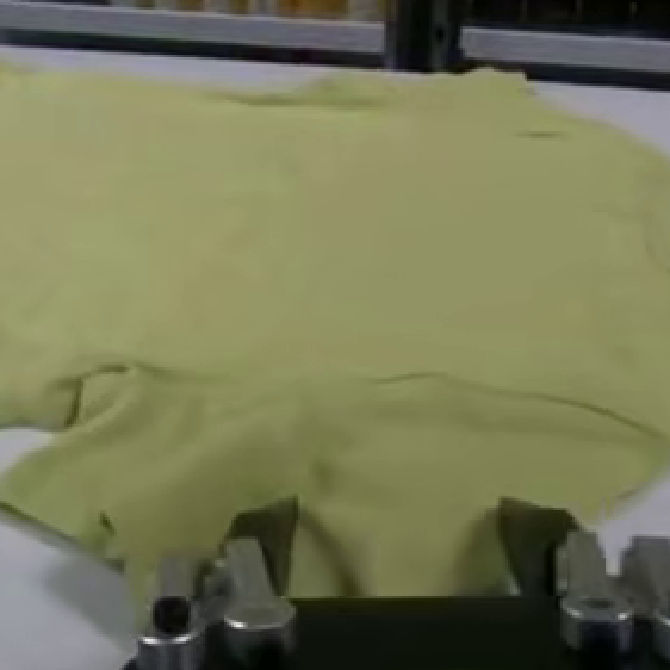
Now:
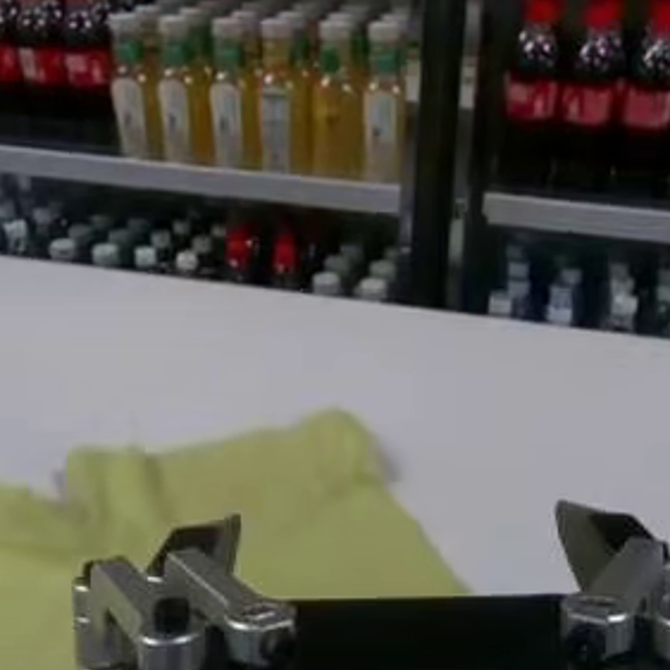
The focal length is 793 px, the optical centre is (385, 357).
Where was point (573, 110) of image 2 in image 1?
out of view
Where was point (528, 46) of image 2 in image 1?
out of view
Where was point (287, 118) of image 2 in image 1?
out of view
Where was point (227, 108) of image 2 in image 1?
out of view
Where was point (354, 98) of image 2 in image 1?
out of view
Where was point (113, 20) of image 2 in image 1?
out of view
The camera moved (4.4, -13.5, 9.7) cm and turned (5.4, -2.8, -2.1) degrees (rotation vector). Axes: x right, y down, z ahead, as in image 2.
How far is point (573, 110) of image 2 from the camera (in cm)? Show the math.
In image 1: out of view, so can't triangulate
Estimated depth ≈ 96.7 cm
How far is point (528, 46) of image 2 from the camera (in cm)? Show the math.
In image 1: out of view, so can't triangulate
Estimated depth ≈ 94.7 cm
